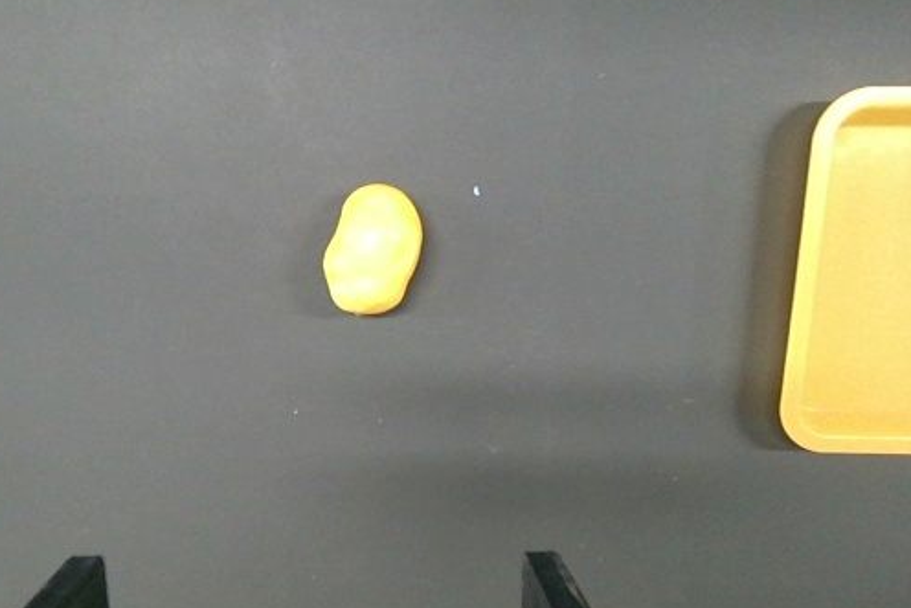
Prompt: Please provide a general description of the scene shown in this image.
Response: A smooth, rounded yellow object with an irregular shape rests on a dark grey surface. A yellow tray is partly visible at the right edge, and two dark gripper tips appear along the bottom edge. A few small light specks are scattered across the surface.

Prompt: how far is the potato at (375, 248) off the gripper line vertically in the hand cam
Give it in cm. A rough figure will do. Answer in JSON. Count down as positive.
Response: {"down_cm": -9}

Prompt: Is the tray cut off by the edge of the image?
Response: Yes, it is.

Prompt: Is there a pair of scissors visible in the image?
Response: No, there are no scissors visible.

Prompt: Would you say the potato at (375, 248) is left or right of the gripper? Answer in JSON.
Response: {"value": "right"}

